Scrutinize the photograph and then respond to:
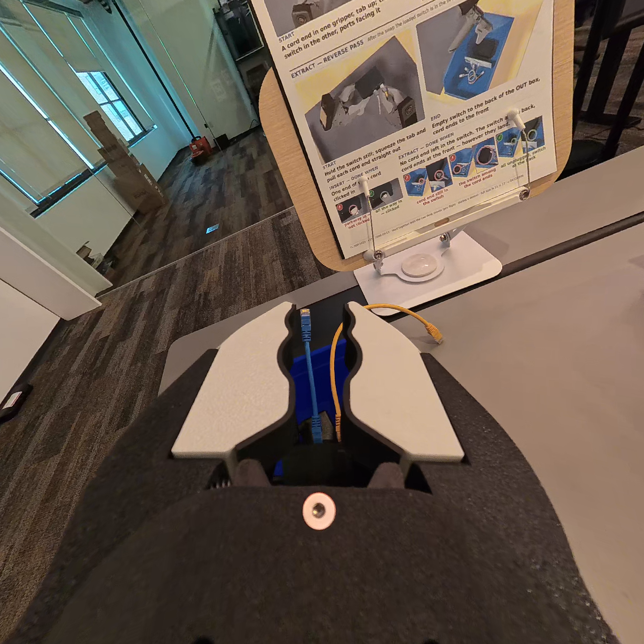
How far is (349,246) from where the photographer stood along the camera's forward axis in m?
0.354

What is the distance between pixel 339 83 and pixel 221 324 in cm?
46.8

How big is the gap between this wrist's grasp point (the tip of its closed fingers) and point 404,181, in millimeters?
267

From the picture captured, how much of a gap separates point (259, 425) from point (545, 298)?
46.7 centimetres

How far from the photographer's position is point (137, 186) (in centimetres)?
432.7

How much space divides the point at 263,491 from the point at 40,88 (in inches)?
247.58

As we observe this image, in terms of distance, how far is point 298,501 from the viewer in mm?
51

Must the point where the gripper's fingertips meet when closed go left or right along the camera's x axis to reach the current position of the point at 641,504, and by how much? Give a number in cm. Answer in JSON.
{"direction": "right", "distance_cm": 27.7}

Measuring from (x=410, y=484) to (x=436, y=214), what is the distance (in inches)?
13.90

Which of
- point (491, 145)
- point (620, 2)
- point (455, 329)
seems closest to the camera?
point (491, 145)

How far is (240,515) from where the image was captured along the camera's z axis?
1.91 inches

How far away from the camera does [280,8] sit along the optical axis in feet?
0.870

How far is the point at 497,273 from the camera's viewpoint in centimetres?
43.8

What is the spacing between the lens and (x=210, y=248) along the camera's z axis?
274.7cm

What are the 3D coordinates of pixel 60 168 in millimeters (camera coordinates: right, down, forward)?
(-3447, -2025, 3557)

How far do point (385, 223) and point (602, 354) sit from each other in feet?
0.982

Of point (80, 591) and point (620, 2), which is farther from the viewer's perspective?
point (620, 2)

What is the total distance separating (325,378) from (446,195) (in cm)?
27.9

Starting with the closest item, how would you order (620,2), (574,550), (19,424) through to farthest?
(574,550)
(620,2)
(19,424)

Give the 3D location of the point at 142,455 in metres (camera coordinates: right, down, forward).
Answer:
(-0.041, 0.030, 0.062)

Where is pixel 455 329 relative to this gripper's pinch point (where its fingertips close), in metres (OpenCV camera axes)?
(0.200, 0.020, 0.257)

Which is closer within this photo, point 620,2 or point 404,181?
point 404,181

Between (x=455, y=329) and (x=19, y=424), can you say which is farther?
(x=19, y=424)

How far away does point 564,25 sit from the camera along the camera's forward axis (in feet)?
0.930

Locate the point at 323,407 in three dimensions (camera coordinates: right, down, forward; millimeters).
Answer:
(3, 123, 387)

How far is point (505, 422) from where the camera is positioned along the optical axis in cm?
30.6

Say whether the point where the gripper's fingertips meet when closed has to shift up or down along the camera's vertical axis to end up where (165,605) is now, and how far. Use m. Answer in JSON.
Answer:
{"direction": "down", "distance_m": 0.049}
